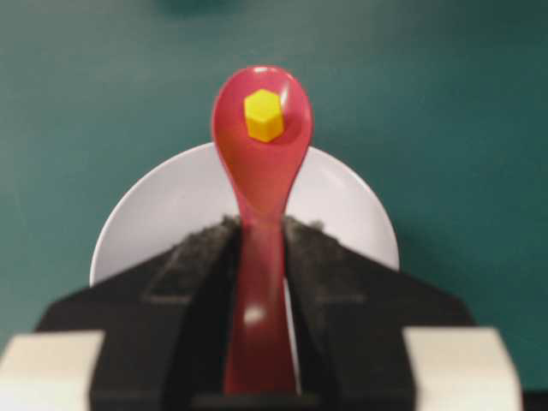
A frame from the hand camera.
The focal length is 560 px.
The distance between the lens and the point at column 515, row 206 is 36 centimetres.
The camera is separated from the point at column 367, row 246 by 29 centimetres.
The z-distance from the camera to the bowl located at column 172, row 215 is 32 centimetres.
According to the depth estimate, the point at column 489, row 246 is 34 centimetres from the camera.
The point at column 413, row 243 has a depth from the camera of 34 centimetres.
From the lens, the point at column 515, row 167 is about 37 centimetres away.
